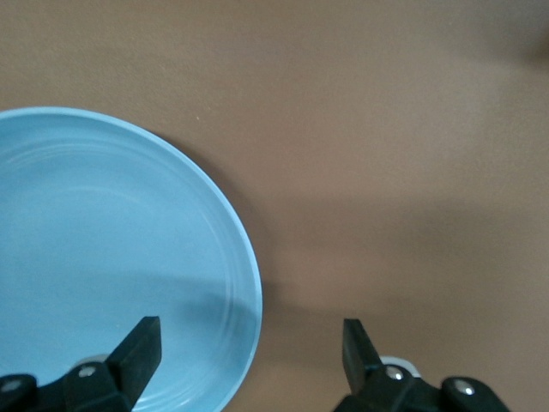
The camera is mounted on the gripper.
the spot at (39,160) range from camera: 17.4 cm
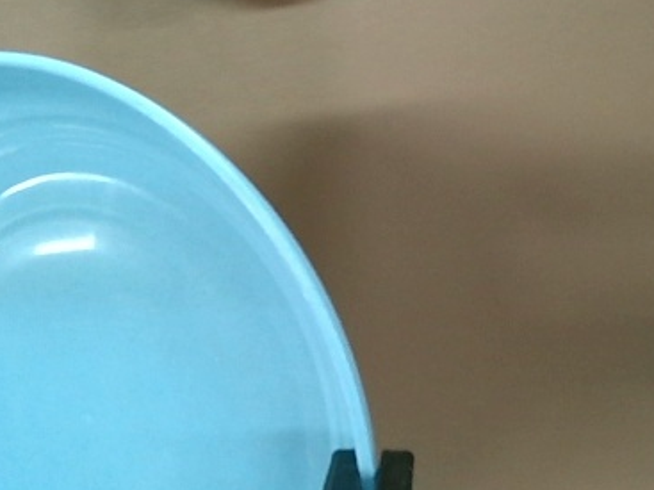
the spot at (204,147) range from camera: 15.7 cm
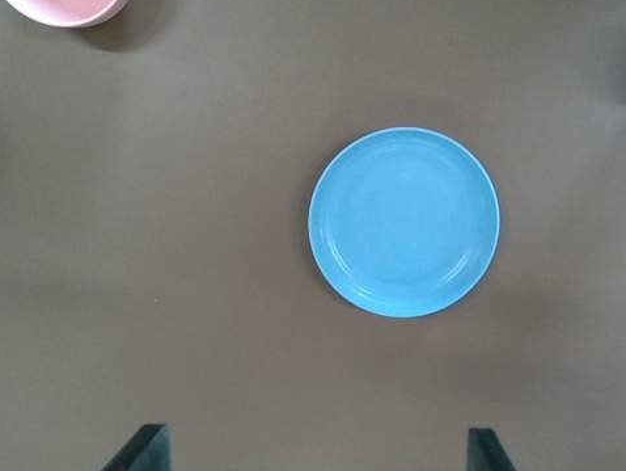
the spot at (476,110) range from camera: 51.9 cm
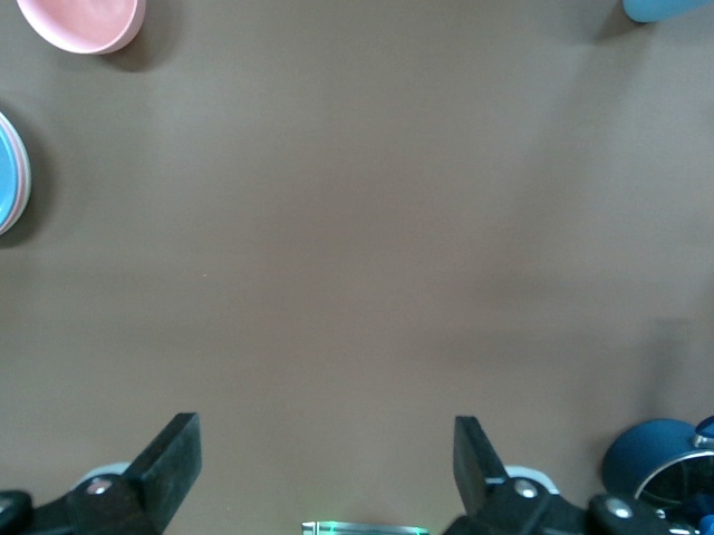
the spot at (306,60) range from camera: 51.3 cm
